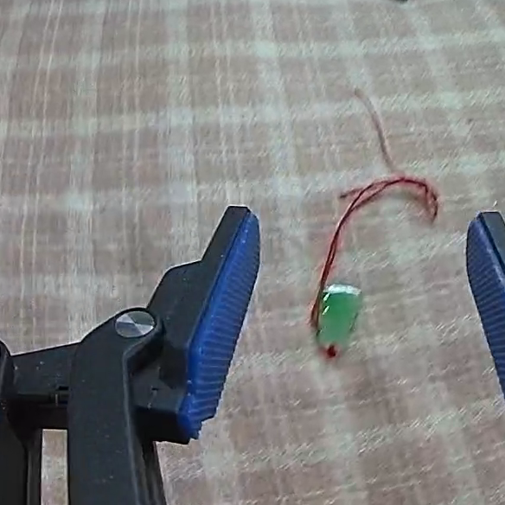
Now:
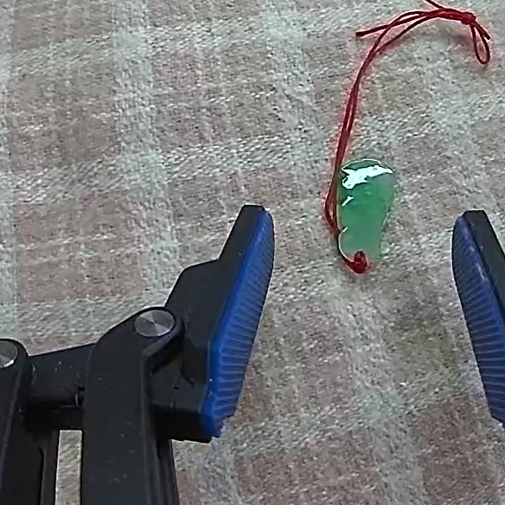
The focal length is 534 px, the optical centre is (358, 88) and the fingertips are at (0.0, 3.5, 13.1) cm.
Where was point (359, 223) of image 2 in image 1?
[333, 324]
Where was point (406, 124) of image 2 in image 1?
[372, 259]
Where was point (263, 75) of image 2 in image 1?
[273, 222]
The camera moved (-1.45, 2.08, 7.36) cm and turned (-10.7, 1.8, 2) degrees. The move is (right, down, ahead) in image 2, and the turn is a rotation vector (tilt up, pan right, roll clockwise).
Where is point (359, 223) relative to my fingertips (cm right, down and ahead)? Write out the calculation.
In image 1: (333, 324)
Lens distortion: large, but it has little effect on this depth
Corrected for the turn = (333, 324) rotated by (10.7, -1.8, -2) degrees = (324, 214)
Shift in x = 324 − 359 = -35 px
Pixels from centre = 324 − 358 = -34 px
Depth = (focal length × move right − pixels from centre × move ahead) ÷ shift = (534 × (-1.45) − (-34) × 7.36) ÷ (-35) = (-774.3 − (-250.24)) ÷ (-35) = -524.06 ÷ (-35) = 15.0 cm
Right of the camera = (x − centre x) × depth ÷ focal length = (359 − 358) × 15.0 ÷ 534 = 0.0 cm
Down from the camera = (y − centre y) × depth ÷ focal length = (223 − 88) × 15.0 ÷ 534 = 3.8 cm
From the fingertips = (right, down, depth) − fingertips = (0.0, 3.8, 15.0) − (0.0, 3.5, 13.1) = (0.0, 0.3, 1.9) cm
Between the fingers? no
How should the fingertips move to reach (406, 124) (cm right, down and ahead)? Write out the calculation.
In image 1: (372, 259)
Lens distortion: small
Corrected for the turn = (372, 259) rotated by (10.7, -1.8, -2) degrees = (359, 154)
Shift in x = 359 − 406 = -47 px
Pixels from centre = 359 − 358 = 1 px
Depth = (focal length × move right − pixels from centre × move ahead) ÷ shift = (534 × (-1.45) − 1 × 7.36) ÷ (-47) = (-774.3 − 7.36) ÷ (-47) = -781.66 ÷ (-47) = 16.6 cm
Right of the camera = (x − centre x) × depth ÷ focal length = (406 − 358) × 16.6 ÷ 534 = 1.5 cm
Down from the camera = (y − centre y) × depth ÷ focal length = (124 − 88) × 16.6 ÷ 534 = 1.1 cm
From the fingertips = (right, down, depth) − fingertips = (1.5, 1.1, 16.6) − (0.0, 3.5, 13.1) = (1.5, -2.4, 3.5) cm
Between the fingers? no
